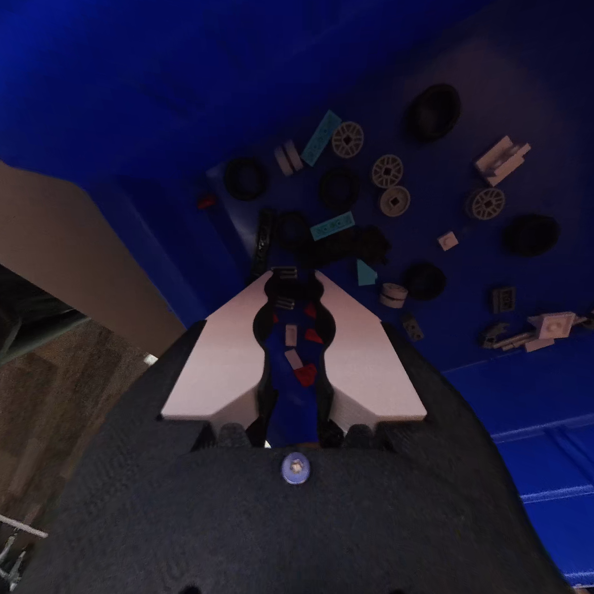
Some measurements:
1. Check whether the distance from the camera to the spot at pixel x=333, y=319 exceeds 4 cm. Write 1 for yes and 0 for no.
1
2. How far does the camera sit from the spot at pixel x=202, y=287?
12.7 cm
3. How far is the spot at pixel x=319, y=591 from where the picture was taken?
3.7 cm
4. what depth is the spot at pixel x=285, y=76 at
8.9 cm
5. Tell me the distance between the camera and the spot at pixel x=340, y=314.
9.9 cm
6. Tell me the distance between the camera and the spot at pixel x=574, y=562.
9.5 cm
7. Estimate how far from the lens the spot at pixel x=544, y=19 is.
10.3 cm
